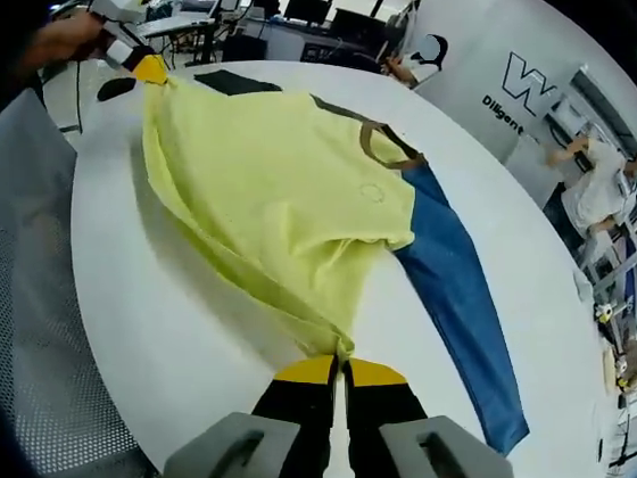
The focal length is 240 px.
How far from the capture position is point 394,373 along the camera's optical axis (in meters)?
0.08

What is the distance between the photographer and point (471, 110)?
1.84 m

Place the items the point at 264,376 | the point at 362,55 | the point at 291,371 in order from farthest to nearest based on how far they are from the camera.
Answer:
the point at 362,55 → the point at 264,376 → the point at 291,371

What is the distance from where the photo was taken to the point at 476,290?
0.24 metres

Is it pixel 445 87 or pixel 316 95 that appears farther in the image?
pixel 445 87

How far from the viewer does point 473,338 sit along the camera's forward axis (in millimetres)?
205

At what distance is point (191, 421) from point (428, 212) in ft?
1.08

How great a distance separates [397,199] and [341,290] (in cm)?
14.6

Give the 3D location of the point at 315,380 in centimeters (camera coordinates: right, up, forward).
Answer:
(-0.2, -5.4, 8.0)

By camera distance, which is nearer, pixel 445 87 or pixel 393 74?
pixel 393 74

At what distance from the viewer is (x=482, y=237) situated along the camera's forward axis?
0.34m

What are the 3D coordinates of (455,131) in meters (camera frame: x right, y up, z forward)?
(0.487, 0.398, 0.703)

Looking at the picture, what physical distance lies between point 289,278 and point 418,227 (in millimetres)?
173

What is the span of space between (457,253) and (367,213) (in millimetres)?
137

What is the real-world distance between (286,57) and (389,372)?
2.42 m

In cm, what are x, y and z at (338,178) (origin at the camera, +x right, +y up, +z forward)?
(2.2, 6.9, 26.7)

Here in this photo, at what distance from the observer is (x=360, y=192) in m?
0.26

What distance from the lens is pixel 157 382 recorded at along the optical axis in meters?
0.12

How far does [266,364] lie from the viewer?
0.485ft

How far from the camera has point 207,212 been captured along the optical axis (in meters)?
0.18

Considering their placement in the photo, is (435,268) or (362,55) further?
(362,55)

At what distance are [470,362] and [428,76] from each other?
2.08m

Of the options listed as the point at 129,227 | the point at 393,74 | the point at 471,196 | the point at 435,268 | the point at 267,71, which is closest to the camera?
the point at 129,227
